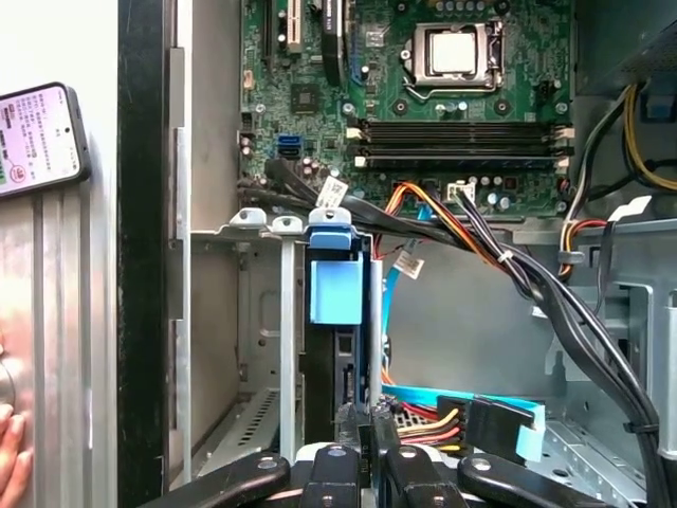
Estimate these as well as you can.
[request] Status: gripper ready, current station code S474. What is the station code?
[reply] S474
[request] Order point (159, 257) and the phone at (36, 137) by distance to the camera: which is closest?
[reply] point (159, 257)
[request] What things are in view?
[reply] In view are an open computer case with a green circuit board, cables, a blue-tabbed part, a phone, someone's fingers and a black gripper.
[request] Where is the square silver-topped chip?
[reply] The chip is in a metal socket on the green circuit board, above the long black slots.
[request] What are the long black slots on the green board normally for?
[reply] They normally hold memory modules for the computer.
